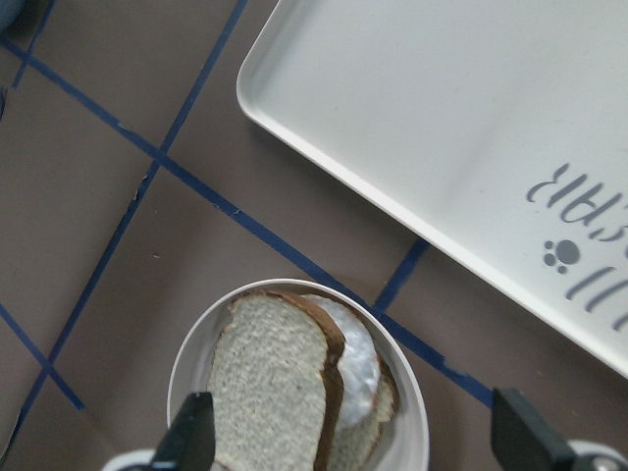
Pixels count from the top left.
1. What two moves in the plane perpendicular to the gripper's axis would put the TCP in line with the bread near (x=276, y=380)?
Left by 3.8 centimetres / down by 5.1 centimetres
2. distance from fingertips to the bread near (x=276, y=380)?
Around 14.6 centimetres
